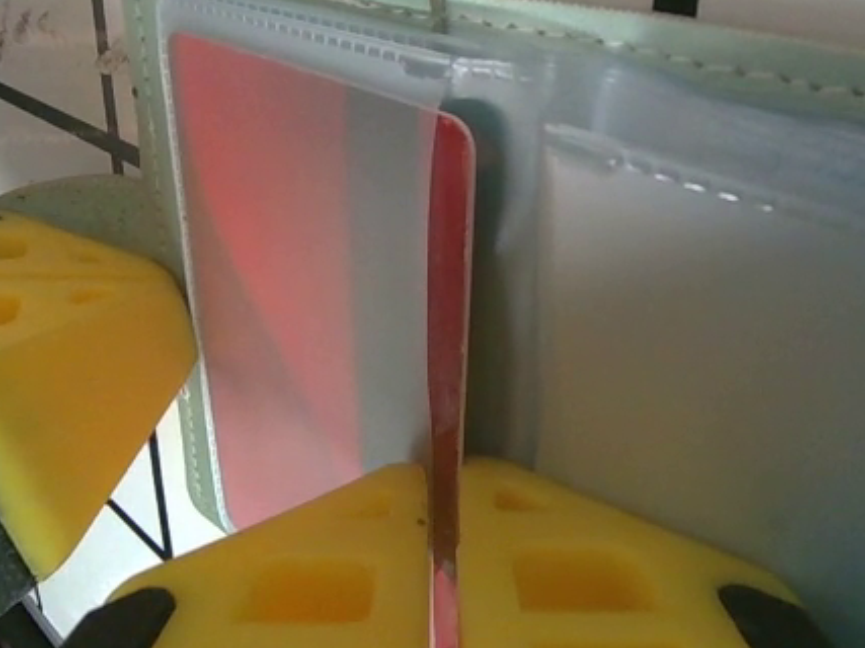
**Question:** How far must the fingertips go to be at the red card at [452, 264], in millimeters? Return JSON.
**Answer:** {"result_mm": 30}

